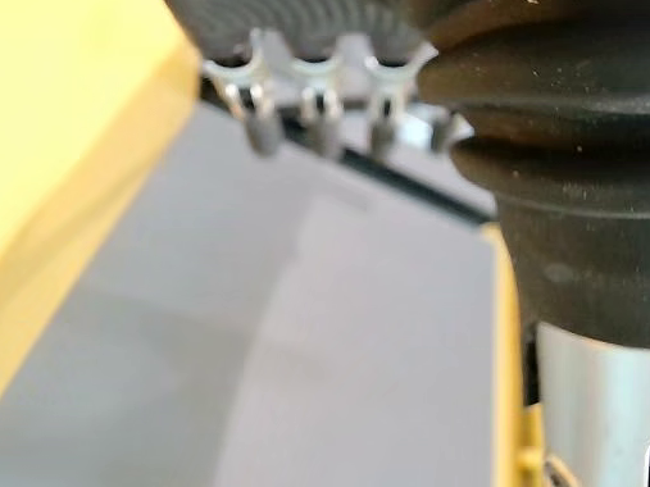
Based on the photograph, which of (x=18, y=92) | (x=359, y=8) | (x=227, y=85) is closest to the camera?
(x=359, y=8)

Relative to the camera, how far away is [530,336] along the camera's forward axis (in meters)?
0.065

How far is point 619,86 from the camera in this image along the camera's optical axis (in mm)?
47

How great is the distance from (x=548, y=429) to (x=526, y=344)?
0.045 feet

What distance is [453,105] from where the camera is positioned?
7.6 centimetres

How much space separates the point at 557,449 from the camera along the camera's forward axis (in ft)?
0.206

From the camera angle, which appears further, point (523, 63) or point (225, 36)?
point (225, 36)

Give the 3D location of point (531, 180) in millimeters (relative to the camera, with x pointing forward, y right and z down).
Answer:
(59, 32, -10)

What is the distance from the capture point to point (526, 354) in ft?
0.215

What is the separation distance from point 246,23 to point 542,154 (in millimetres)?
81

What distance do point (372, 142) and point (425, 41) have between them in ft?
0.169

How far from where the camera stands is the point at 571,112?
53mm

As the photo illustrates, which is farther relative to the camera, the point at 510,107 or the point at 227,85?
the point at 227,85

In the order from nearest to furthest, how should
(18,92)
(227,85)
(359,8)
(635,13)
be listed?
(635,13) < (359,8) < (227,85) < (18,92)

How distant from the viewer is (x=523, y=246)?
6.6cm

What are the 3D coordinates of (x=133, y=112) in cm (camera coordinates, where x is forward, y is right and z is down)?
(41.1, -19.9, -13.8)

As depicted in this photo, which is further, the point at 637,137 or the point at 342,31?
the point at 342,31

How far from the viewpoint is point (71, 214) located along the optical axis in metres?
0.377

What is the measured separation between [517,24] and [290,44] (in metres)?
0.064

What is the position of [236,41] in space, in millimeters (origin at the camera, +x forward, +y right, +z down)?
(109, -25, -57)

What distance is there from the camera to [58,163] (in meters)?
0.318

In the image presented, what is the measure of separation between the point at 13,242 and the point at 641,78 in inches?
14.90
